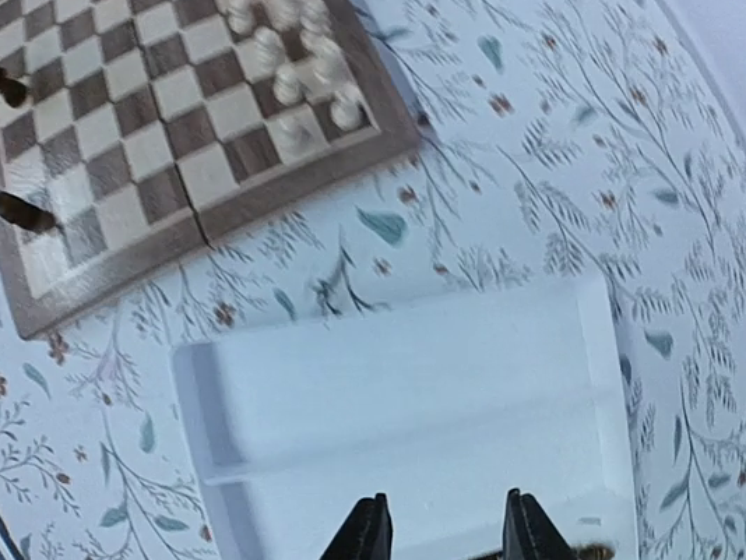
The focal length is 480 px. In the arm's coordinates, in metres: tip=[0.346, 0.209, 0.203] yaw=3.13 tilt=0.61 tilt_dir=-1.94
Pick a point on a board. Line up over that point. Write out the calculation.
Board: pixel (145, 141)
Going straight down, the gripper lands at: (367, 397)
Offset right in the image: about -0.141 m
Offset up in the image: about 0.152 m
Image right, in the arm's axes = (cos(yaw), sin(yaw)) = (cos(3.13), sin(3.13)) = (-1.000, 0.012)
Image up, in the arm's axes = (-sin(yaw), cos(yaw)) = (-0.012, -1.000)
Move = offset right * image right + offset up * image up = -0.141 * (-1.000, 0.012) + 0.152 * (-0.012, -1.000) = (0.139, -0.154) m
Goal = tip + move = (0.346, 0.209) + (0.139, -0.154) = (0.485, 0.055) m
Length of the move = sqrt(0.139^2 + (-0.154)^2) = 0.207 m
Lined up before moving (within 0.02 m)? 0.207 >= 0.02, so no
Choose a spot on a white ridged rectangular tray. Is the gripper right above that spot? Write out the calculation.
White ridged rectangular tray: pixel (450, 401)
Going straight down, the gripper lands at: (367, 397)
Offset right in the image: about 0.052 m
Offset up in the image: about -0.004 m
Image right, in the arm's axes = (cos(yaw), sin(yaw)) = (cos(3.13), sin(3.13)) = (-1.000, 0.012)
Image up, in the arm's axes = (-sin(yaw), cos(yaw)) = (-0.012, -1.000)
Move = offset right * image right + offset up * image up = 0.052 * (-1.000, 0.012) + (-0.004) * (-0.012, -1.000) = (-0.052, 0.005) m
Goal = tip + move = (0.346, 0.209) + (-0.052, 0.005) = (0.294, 0.214) m
Length of the move = sqrt((-0.052)^2 + 0.005^2) = 0.052 m
Lined up (within 0.02 m)? 0.052 >= 0.02, so no
